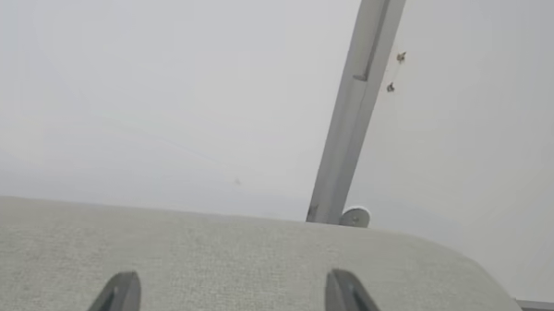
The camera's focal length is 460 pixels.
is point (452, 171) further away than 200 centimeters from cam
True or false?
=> false
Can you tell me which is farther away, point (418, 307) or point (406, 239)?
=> Point (406, 239) lies farther out.
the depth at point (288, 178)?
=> Somewhere near 62.2 centimeters.
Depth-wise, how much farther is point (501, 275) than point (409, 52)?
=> Roughly 21.0 centimeters farther from the camera.
